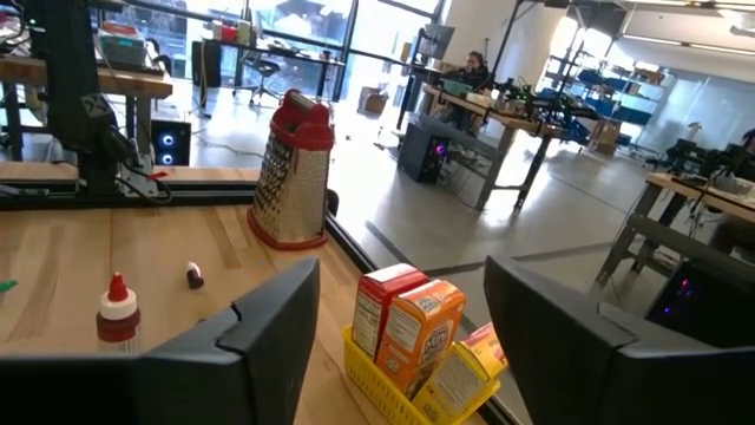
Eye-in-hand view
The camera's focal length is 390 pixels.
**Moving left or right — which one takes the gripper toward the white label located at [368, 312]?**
left

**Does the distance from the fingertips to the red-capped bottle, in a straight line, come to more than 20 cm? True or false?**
true

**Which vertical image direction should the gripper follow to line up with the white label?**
down

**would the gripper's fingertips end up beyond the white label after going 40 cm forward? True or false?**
true

